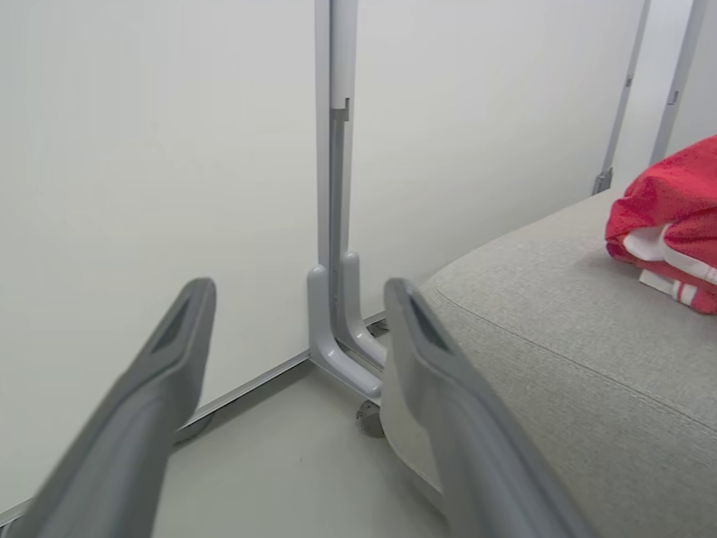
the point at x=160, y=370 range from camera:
7.4 centimeters
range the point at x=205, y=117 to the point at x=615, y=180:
143.8 centimeters
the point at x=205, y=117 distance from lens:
51.3 centimeters
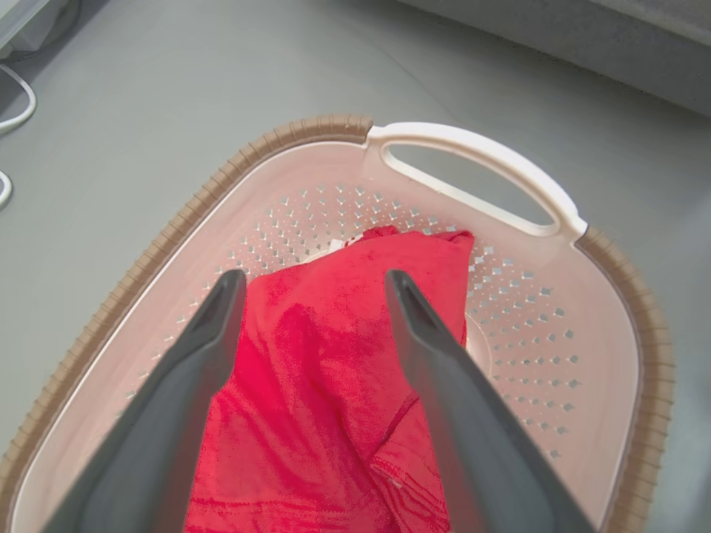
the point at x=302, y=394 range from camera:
21.8 centimeters
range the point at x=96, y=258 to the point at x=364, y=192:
28.9 centimeters
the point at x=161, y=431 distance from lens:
6.0 centimeters
